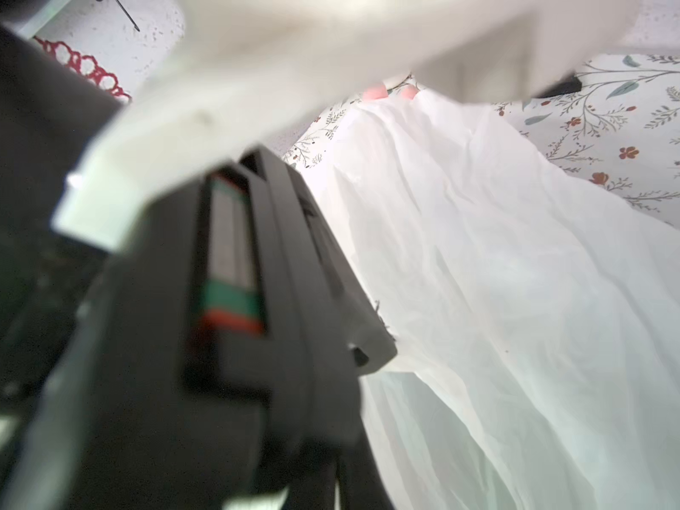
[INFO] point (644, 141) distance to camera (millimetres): 315
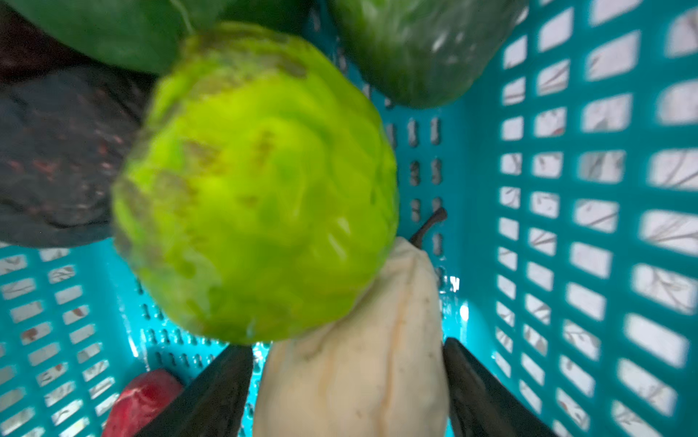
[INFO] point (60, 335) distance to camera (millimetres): 126
